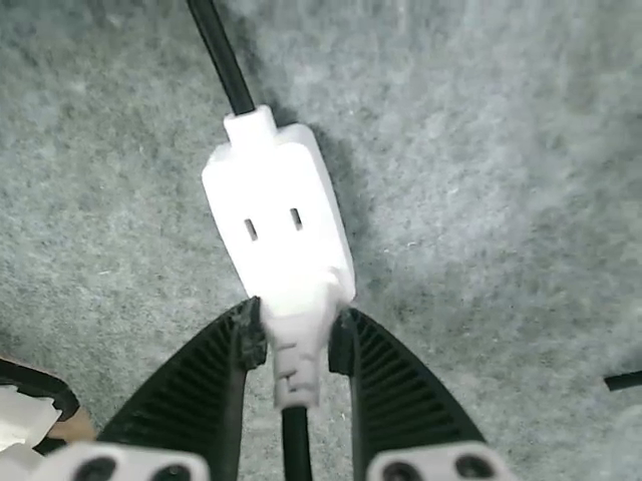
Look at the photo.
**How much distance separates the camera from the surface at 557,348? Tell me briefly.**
Estimated at 13.2 cm.

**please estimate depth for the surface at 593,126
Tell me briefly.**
Roughly 9.8 cm.

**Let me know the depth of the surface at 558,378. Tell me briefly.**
13.8 cm, roughly.

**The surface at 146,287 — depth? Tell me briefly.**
14.5 cm, roughly.

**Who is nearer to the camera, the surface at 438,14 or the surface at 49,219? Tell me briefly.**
Pretty sure it's the surface at 438,14.

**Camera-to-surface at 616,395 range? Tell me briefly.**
I'd estimate 13.8 cm.

